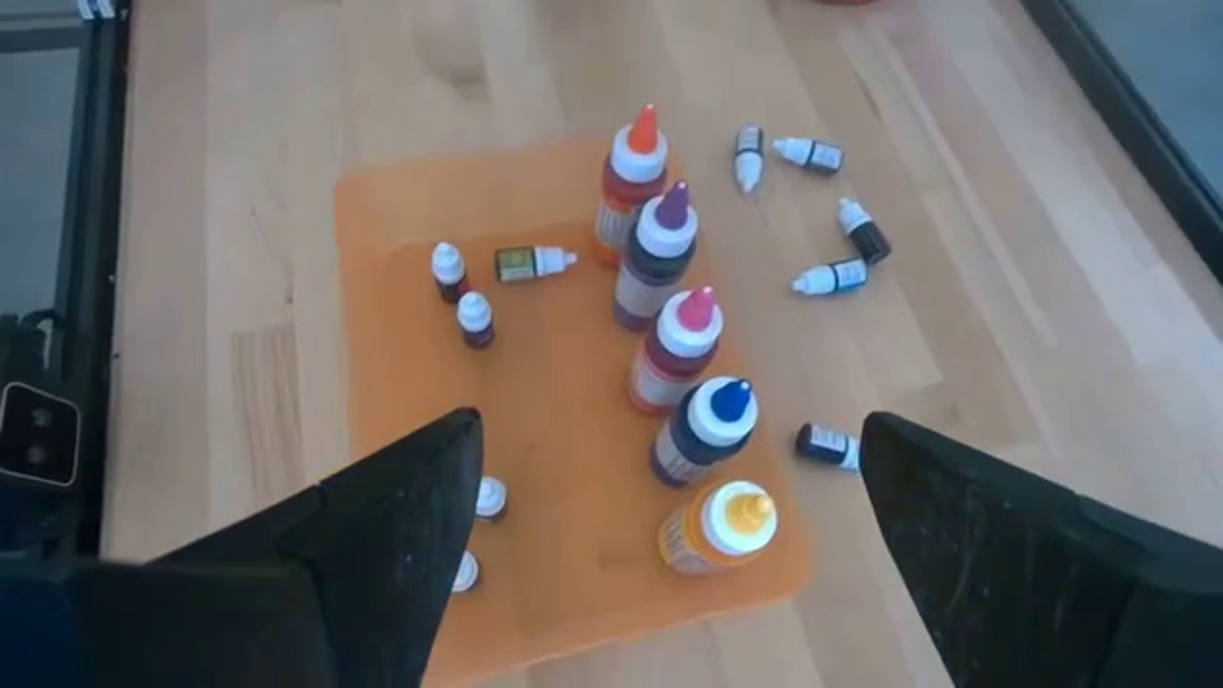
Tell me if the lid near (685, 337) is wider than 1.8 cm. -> yes
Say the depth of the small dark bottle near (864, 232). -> 40.6 cm
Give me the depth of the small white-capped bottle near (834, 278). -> 38.9 cm
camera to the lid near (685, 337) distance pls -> 27.3 cm
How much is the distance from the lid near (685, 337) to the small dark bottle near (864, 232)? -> 20.2 cm
